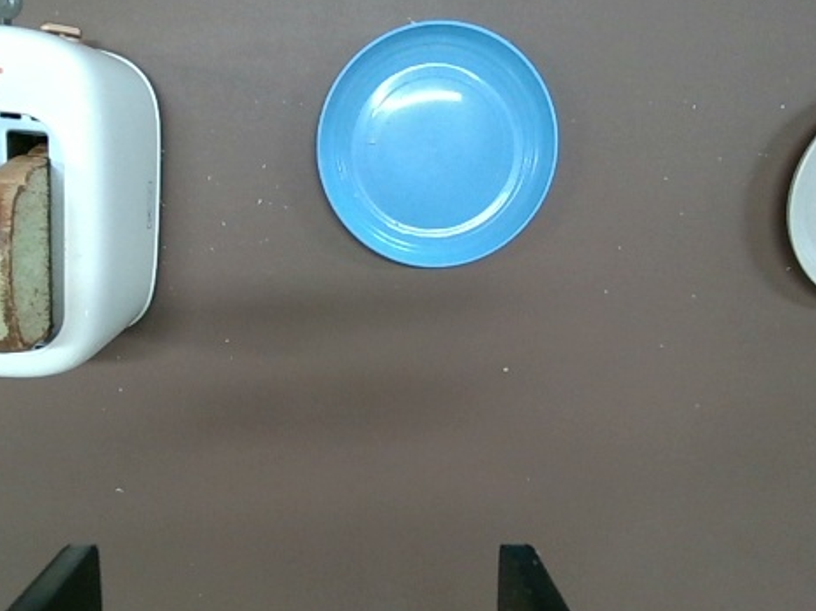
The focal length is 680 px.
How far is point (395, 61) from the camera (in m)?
0.548
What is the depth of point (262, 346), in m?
0.612
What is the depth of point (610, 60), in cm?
56.7
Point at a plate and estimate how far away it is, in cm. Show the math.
Location: (437, 121)
Edge pixels: (436, 21), (436, 266)
Size in pixels = 266 − 21 = 245 px
Physical size ≈ 19.7 cm
Depth = focal length × physical size / size in pixels = 680 × 19.7 / 245 = 54.7 cm
